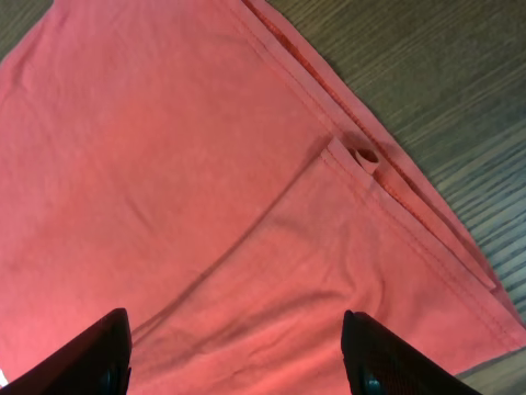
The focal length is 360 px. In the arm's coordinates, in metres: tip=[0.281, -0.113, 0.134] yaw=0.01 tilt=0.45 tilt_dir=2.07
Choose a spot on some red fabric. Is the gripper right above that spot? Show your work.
Red fabric: pixel (144, 182)
Where the gripper would land: (293, 241)
Error right in the picture ~ -0.110 m
Error up in the picture ~ 0.039 m
Picture right, in the arm's axes = (cos(yaw), sin(yaw)) = (cos(0.01), sin(0.01)) = (1.000, 0.010)
Picture up, in the arm's axes = (-sin(yaw), cos(yaw)) = (-0.010, 1.000)
Move = error right * picture right + error up * picture up = -0.110 * (1.000, 0.010) + 0.039 * (-0.010, 1.000) = (-0.110, 0.038) m
Target = tip + move = (0.281, -0.113) + (-0.110, 0.038) = (0.171, -0.075) m
Distance to move = sqrt((-0.110)**2 + 0.038**2) = 0.116 m
Lined up (within 0.02 m)? 0.116 >= 0.02, so no
